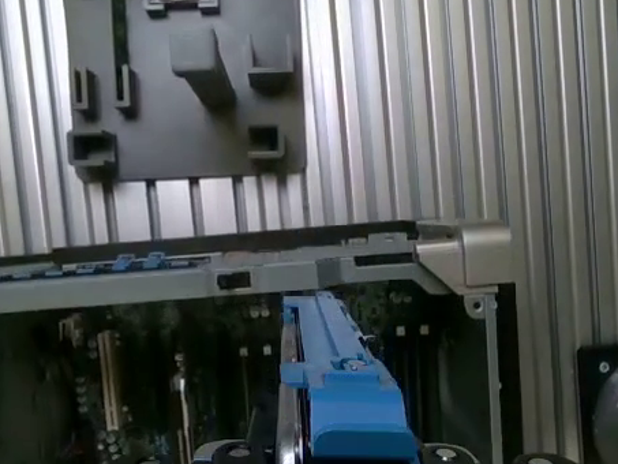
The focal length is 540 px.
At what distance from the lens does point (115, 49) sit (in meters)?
0.446

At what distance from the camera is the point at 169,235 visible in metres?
0.481

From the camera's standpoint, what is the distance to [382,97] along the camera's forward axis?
488 mm

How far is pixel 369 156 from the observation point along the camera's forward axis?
0.489m

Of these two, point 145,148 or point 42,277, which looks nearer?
point 42,277

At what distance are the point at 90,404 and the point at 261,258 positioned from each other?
231mm

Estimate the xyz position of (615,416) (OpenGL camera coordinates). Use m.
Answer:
(0.276, -0.166, -0.484)

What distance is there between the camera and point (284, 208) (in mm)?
485

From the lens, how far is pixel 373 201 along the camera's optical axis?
490 millimetres

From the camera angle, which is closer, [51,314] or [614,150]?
[51,314]

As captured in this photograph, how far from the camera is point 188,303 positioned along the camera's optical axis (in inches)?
18.14

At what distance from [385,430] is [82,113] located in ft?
1.461

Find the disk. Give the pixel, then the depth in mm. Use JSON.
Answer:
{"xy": [339, 396], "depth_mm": 108}

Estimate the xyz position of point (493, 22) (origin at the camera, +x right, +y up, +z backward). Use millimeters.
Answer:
(165, 188, -493)

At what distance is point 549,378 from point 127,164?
0.438 meters

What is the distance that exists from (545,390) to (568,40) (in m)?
0.324

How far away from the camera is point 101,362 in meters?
0.453

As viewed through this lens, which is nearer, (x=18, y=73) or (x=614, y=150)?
(x=18, y=73)
